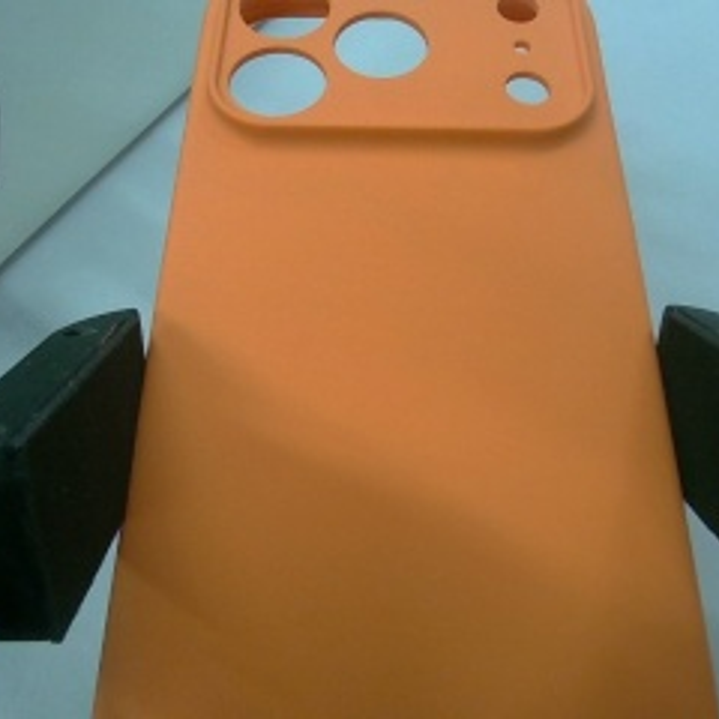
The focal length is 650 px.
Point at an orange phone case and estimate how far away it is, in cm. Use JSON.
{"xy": [402, 549], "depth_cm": 8.0}
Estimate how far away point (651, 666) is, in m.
0.07
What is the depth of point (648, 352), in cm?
8.8
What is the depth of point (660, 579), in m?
0.08
